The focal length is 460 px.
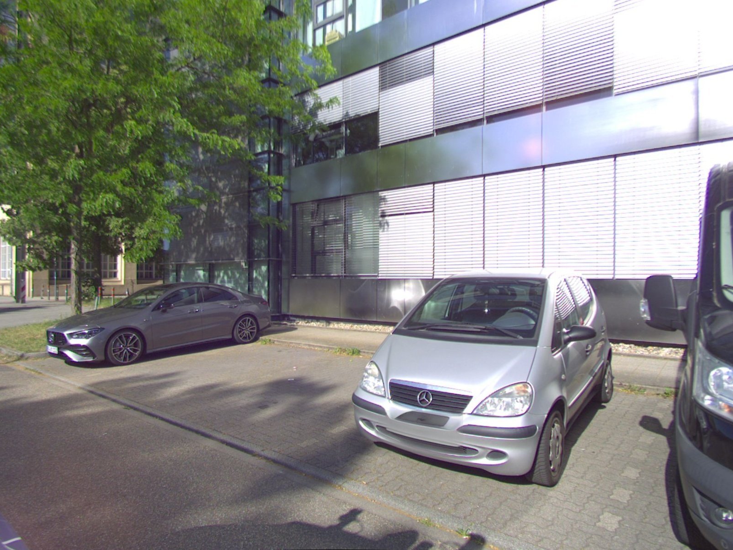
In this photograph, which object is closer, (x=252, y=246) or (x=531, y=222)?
(x=531, y=222)

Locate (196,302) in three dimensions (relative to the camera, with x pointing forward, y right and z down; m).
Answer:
(9.17, -3.49, 0.54)

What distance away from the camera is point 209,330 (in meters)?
9.44

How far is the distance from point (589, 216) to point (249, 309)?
23.7ft

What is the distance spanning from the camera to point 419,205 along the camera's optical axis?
445 inches

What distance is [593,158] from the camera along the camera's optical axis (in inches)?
355

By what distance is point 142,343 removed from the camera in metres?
8.19

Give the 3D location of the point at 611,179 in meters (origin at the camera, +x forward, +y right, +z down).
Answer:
(8.85, 4.56, -1.73)

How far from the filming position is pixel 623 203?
8.67 m

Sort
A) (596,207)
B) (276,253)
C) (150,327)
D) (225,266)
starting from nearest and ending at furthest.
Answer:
(150,327) → (596,207) → (276,253) → (225,266)

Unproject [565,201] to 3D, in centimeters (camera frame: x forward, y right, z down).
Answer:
(930, 390, -140)

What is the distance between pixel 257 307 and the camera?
1033 centimetres

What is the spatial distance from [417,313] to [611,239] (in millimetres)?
5799

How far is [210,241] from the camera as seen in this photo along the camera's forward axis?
15.4 m

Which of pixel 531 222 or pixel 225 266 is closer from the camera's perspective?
pixel 531 222

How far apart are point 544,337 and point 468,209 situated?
281 inches

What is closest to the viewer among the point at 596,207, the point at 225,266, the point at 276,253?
the point at 596,207

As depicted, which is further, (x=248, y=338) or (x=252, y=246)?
(x=252, y=246)

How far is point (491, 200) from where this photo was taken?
1017cm

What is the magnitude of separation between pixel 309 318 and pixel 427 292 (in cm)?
912

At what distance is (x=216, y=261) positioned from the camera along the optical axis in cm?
1513

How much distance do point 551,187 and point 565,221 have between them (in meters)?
0.74

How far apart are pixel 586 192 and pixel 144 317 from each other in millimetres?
8676
